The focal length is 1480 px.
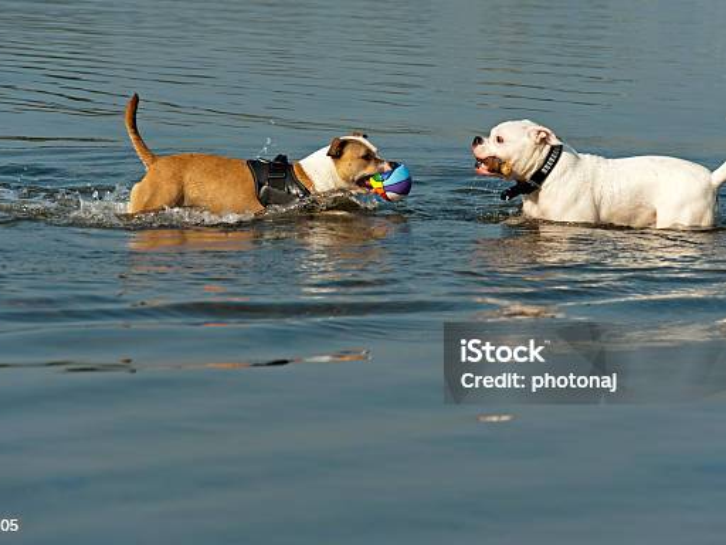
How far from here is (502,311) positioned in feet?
26.2

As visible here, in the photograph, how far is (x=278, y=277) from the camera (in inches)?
342

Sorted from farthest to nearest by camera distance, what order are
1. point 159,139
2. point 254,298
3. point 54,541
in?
point 159,139 → point 254,298 → point 54,541

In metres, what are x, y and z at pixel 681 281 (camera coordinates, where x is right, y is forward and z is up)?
(1.93, 8.97, -0.06)

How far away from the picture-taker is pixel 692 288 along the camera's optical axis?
8.76 meters

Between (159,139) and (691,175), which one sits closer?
(691,175)

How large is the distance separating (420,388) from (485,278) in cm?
251

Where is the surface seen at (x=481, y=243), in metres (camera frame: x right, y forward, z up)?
(0.82, 10.30, 0.20)

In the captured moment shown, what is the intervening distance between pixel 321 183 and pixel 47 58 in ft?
34.2

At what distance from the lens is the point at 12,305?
7625 millimetres

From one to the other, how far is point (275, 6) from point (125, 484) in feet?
83.5

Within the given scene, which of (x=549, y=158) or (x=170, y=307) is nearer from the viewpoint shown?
(x=170, y=307)

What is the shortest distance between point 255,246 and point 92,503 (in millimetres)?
4997

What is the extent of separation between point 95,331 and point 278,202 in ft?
12.7

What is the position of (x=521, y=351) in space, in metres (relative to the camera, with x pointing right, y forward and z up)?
(0.76, 7.14, -0.38)

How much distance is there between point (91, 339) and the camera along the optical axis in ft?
23.1

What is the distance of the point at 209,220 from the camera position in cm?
1073

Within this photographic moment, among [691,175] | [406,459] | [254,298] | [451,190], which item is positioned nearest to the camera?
[406,459]

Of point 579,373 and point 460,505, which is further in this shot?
point 579,373

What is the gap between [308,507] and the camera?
4965 millimetres

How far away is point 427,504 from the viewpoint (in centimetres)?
503

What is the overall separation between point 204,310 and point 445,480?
9.04 ft

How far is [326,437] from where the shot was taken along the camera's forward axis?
574cm
